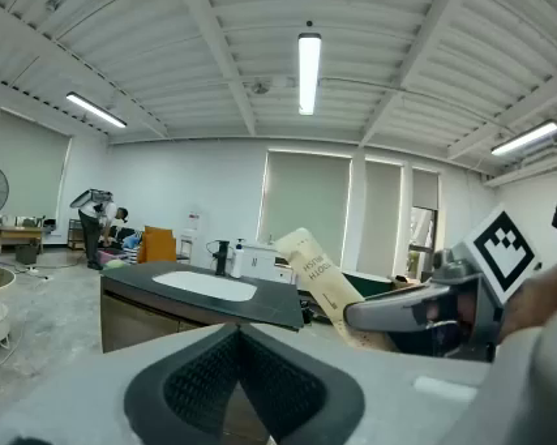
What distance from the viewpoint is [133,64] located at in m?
1.727

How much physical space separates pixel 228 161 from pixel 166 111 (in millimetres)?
1534

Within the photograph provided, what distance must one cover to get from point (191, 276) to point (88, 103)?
3.236 meters

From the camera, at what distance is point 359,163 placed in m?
3.648

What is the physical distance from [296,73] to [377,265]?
11.109ft

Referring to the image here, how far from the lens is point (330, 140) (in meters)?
3.453

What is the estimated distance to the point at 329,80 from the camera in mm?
1964

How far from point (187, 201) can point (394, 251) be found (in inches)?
164.19

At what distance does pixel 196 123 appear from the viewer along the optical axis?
3.476m

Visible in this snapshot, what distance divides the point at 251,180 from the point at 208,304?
326.0 centimetres

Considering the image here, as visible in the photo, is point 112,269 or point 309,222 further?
point 309,222

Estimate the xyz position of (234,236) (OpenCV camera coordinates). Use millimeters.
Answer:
(-820, 268, 3584)

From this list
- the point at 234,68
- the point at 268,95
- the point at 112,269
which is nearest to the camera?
the point at 112,269

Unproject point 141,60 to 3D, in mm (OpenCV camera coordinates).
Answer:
(-1613, -2107, 1702)

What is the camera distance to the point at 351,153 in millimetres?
3664

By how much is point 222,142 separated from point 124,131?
100.74 inches

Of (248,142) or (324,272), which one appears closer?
(324,272)

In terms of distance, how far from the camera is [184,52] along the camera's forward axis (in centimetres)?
172.9

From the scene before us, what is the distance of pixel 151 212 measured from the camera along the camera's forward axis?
145.21 inches

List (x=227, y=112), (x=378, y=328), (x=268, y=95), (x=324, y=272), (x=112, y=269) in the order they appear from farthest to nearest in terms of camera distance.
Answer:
1. (x=227, y=112)
2. (x=268, y=95)
3. (x=112, y=269)
4. (x=324, y=272)
5. (x=378, y=328)

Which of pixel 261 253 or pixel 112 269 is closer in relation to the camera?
pixel 112 269

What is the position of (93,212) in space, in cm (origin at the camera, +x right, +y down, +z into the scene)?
(-314.8, -21.5, 247.4)

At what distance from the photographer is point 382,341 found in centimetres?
17.5
